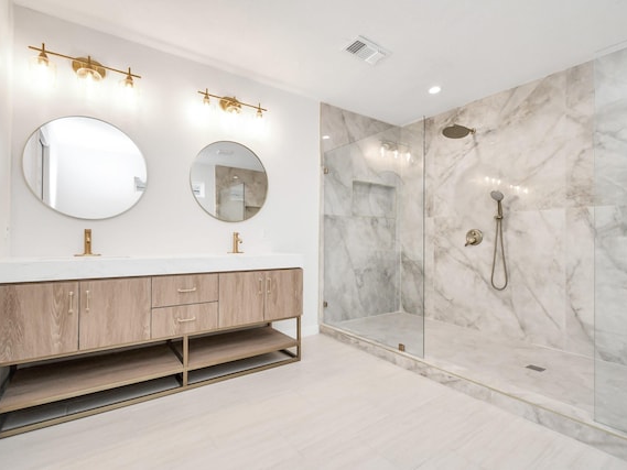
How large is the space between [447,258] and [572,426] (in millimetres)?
2179

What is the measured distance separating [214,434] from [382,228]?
218 cm

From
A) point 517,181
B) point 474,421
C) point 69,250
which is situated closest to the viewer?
point 474,421

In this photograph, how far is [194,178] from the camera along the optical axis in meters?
2.59

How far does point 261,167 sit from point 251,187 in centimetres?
22

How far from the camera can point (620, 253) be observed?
5.88ft

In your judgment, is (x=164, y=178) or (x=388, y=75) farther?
(x=388, y=75)

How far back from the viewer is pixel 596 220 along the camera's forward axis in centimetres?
187

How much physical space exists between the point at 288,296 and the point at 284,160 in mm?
1386

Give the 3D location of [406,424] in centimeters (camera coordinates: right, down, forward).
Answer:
(51, 105, 173)

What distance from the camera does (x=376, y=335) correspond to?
291cm

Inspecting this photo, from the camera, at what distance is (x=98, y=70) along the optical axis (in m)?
2.16

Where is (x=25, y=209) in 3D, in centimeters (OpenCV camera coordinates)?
(-189, -17, 199)

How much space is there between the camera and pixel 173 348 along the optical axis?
239 centimetres

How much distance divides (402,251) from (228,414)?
6.64ft

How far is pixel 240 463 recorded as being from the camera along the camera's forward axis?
4.61ft

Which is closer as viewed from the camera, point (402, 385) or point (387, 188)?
point (402, 385)

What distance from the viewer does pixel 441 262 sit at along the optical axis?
3.76 metres

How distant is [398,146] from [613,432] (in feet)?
7.46

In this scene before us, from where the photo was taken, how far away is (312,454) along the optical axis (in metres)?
1.48

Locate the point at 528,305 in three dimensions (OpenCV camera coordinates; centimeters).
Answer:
(203, 67, 299)

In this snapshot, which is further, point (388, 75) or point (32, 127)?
point (388, 75)

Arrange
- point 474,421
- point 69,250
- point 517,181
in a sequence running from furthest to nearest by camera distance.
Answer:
point 517,181, point 69,250, point 474,421
